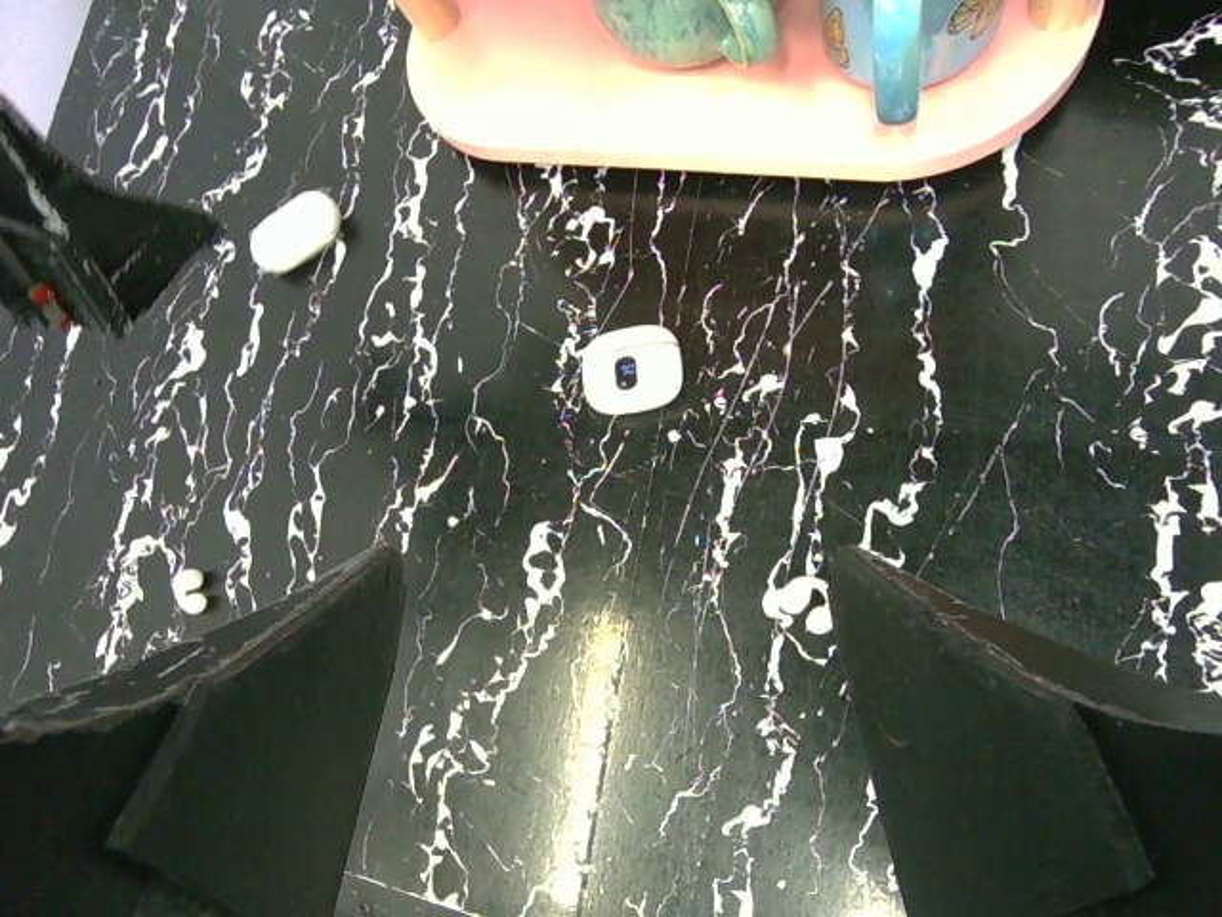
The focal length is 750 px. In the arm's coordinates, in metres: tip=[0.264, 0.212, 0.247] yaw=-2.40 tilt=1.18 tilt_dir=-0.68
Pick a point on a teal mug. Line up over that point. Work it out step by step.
Teal mug: pixel (673, 33)
Going straight down, the gripper lands at: (784, 633)
Error right in the picture ≈ -0.023 m
Error up in the picture ≈ 0.291 m
Picture right, in the arm's axes = (cos(yaw), sin(yaw)) = (cos(-2.40), sin(-2.40)) = (-0.737, -0.675)
Picture up, in the arm's axes = (-sin(yaw), cos(yaw)) = (0.675, -0.737)
Move = error right * picture right + error up * picture up = -0.023 * (-0.737, -0.675) + 0.291 * (0.675, -0.737) = (0.213, -0.199) m
New position = tip + move = (0.264, 0.212) + (0.213, -0.199) = (0.477, 0.013) m
Length of the move = sqrt(0.213^2 + (-0.199)^2) = 0.291 m
Lined up before the move (within 0.02 m)? 0.291 >= 0.02, so no
